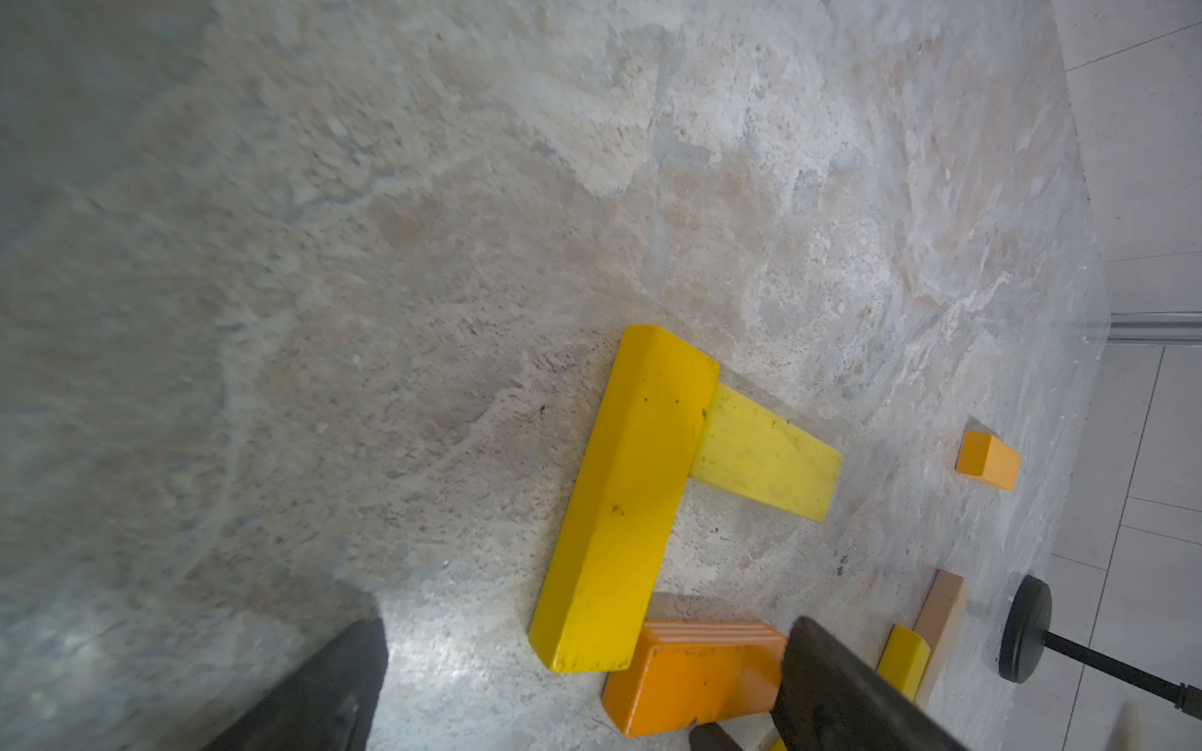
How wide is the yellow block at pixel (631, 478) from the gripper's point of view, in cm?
approximately 3.0 centimeters

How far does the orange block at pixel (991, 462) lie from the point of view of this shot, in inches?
approximately 11.3 inches

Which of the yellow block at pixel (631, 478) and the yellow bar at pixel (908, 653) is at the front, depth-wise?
the yellow block

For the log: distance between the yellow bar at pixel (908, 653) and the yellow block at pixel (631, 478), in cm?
approximately 26.6 centimeters

